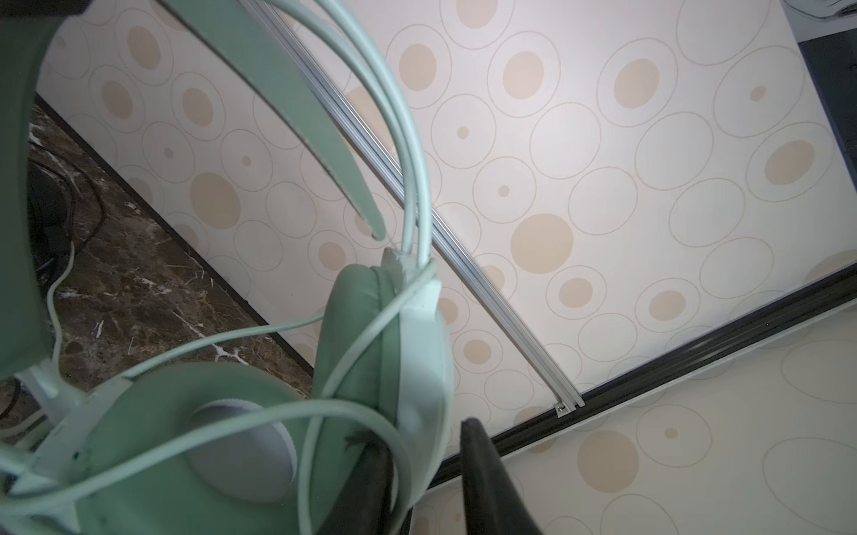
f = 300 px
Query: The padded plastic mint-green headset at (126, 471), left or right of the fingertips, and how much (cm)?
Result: That's 9.2 cm to the left.
